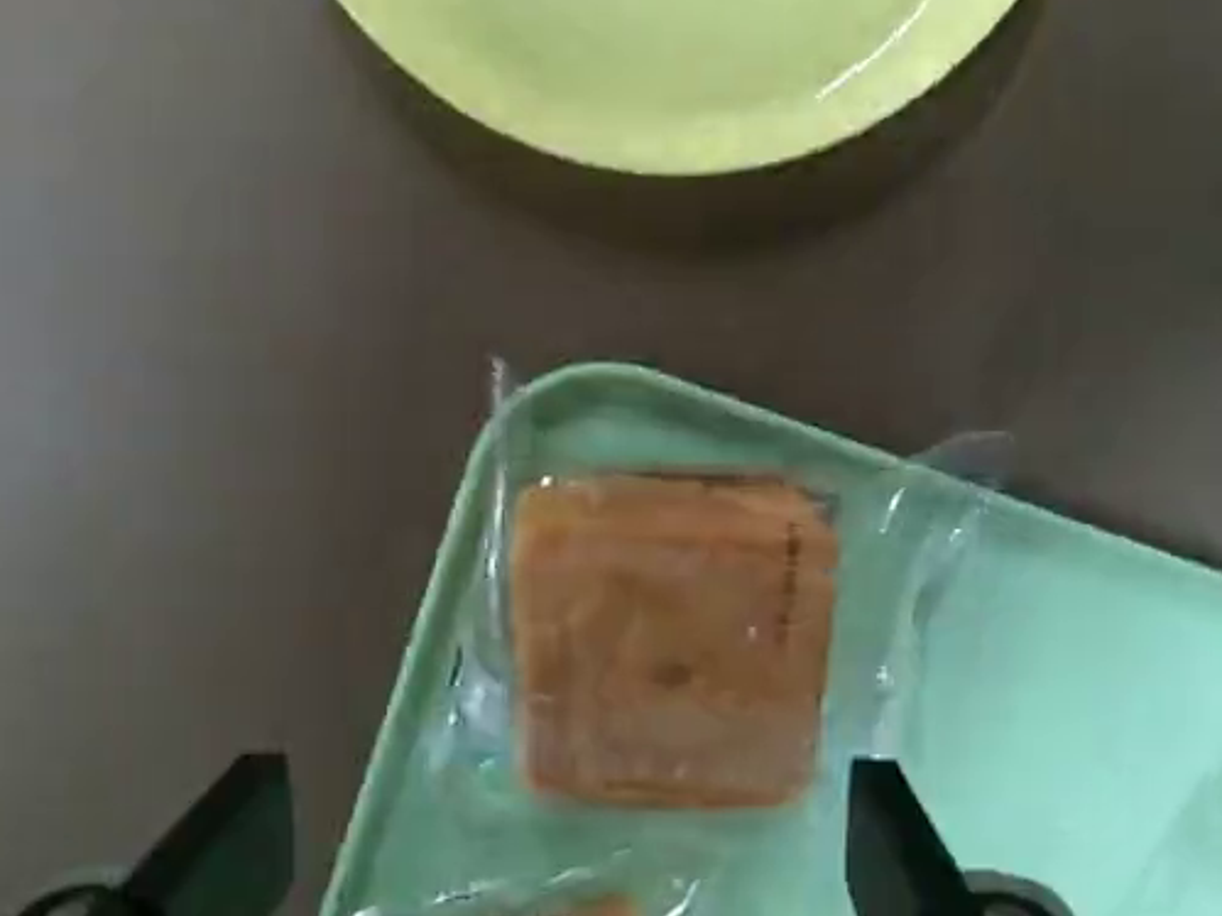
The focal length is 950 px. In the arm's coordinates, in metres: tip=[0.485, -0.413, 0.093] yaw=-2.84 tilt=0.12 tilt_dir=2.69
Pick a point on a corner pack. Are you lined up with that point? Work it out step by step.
Corner pack: at (669, 635)
Going straight down, the gripper lands at: (570, 640)
Gap right in the image ≈ 0.022 m
Gap up in the image ≈ 0.000 m
Image right, in the arm's axes = (cos(yaw), sin(yaw)) = (cos(-2.84), sin(-2.84)) = (-0.955, -0.297)
Image up, in the arm's axes = (-sin(yaw), cos(yaw)) = (0.297, -0.955)
Move = gap right · image right + gap up · image up = 0.022 · (-0.955, -0.297) + 0.000 · (0.297, -0.955) = (-0.021, -0.007) m
New position = tip + move = (0.485, -0.413) + (-0.021, -0.007) = (0.464, -0.420) m
Length of the move = √((-0.021)² + (-0.007)²) = 0.022 m
Lined up (within 0.02 m)? 0.022 ≥ 0.02, so no
